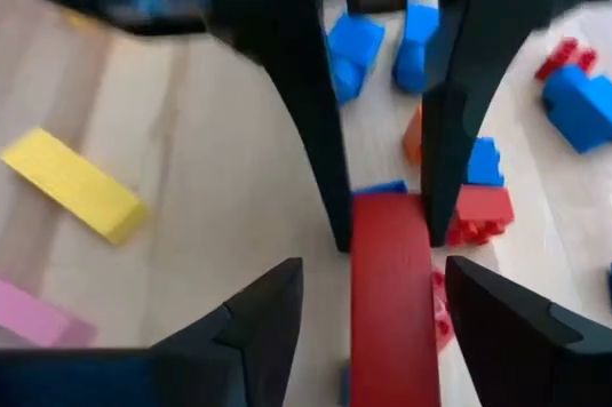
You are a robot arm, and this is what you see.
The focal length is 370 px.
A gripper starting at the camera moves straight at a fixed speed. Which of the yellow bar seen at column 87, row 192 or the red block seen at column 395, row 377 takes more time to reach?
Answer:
the yellow bar
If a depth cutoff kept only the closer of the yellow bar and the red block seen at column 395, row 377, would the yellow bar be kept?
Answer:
no
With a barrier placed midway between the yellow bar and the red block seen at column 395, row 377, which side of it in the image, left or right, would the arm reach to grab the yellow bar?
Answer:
left
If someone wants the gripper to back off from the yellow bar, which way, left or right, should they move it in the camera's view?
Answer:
right
